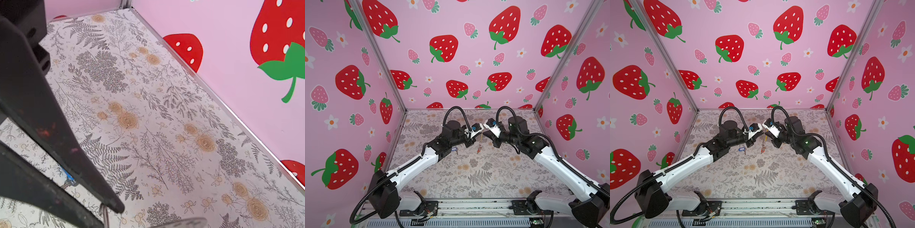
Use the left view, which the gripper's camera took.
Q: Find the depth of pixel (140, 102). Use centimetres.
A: 55.1
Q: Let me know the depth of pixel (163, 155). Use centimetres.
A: 48.0
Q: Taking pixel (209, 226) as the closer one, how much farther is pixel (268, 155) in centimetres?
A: 14.3
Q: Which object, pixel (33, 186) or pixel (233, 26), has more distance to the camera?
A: pixel (233, 26)
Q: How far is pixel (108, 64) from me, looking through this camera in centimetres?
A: 60.3
